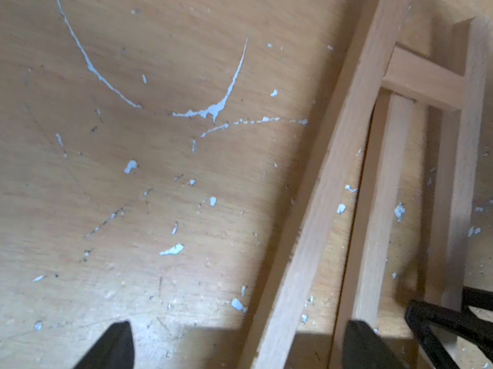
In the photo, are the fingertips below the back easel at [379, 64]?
yes
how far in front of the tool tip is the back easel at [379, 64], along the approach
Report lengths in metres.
approximately 0.139 m
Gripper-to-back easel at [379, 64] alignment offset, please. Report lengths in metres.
right by 0.090 m, up by 0.041 m
